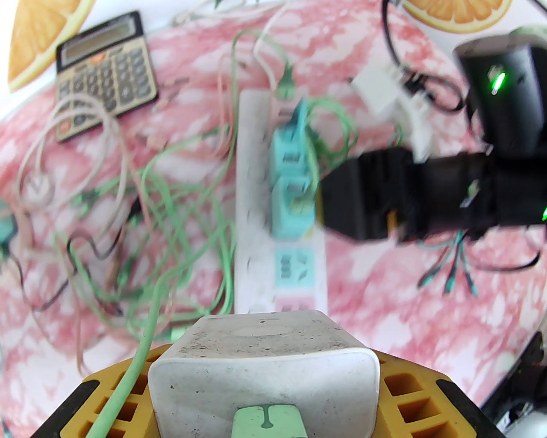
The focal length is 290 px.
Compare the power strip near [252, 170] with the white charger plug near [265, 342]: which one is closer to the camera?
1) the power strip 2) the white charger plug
2)
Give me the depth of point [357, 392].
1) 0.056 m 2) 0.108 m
1)
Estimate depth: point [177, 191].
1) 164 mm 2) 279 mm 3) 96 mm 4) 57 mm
2)
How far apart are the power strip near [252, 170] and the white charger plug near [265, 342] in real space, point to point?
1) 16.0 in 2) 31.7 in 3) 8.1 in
3)
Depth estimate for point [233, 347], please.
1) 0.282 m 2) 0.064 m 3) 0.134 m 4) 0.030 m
2)
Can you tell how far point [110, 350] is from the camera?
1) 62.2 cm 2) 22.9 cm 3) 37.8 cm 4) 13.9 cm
2)
